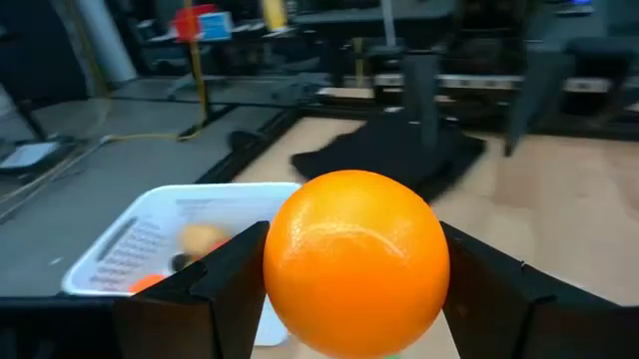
Is the orange at (355, 249) less than 7 centimetres from where the fingers end? Reply YES or NO.
YES
